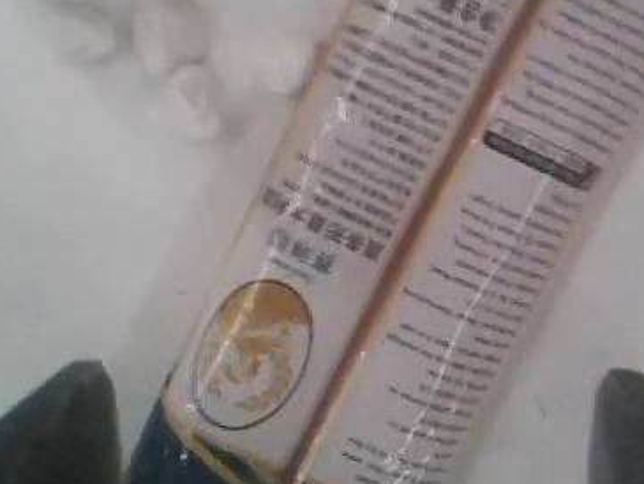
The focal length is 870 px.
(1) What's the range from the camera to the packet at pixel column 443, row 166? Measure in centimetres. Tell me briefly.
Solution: 23.3 cm, roughly.
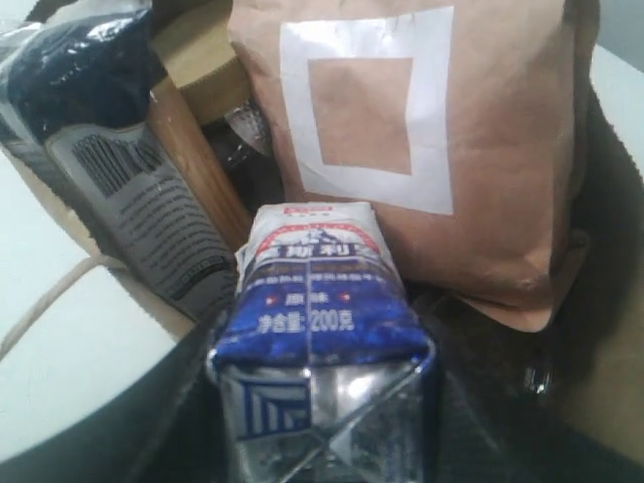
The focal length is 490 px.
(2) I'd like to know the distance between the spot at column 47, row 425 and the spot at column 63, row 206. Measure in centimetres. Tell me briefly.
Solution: The distance is about 22.9 cm.
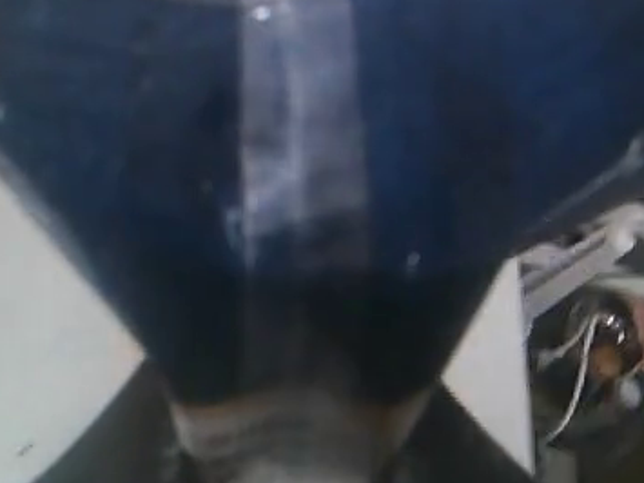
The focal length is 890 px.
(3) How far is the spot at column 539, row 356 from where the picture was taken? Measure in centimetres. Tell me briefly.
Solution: Its depth is about 158.3 cm.
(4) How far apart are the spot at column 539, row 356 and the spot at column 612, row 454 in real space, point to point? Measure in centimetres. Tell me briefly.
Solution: It's about 19.2 cm.
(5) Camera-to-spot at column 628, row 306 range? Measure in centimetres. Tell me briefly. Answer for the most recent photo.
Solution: Depth: 164.9 cm.
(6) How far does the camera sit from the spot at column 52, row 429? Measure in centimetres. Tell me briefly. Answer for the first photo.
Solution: Depth: 9.8 cm.
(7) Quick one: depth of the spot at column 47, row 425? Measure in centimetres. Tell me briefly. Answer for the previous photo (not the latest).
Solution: 33.4 cm.
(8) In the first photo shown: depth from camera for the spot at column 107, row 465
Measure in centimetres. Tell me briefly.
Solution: I'd estimate 11.6 cm.
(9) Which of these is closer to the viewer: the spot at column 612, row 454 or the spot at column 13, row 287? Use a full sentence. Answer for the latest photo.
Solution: It looks like the spot at column 13, row 287 is nearer.
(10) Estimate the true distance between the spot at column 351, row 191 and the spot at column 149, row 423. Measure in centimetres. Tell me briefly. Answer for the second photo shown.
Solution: Close to 13.0 cm.
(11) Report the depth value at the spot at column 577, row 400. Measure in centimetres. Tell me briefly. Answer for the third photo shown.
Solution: 156.8 cm or so.
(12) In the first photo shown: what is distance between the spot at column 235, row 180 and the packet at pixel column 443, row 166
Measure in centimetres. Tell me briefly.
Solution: About 6.7 cm, straight-line.
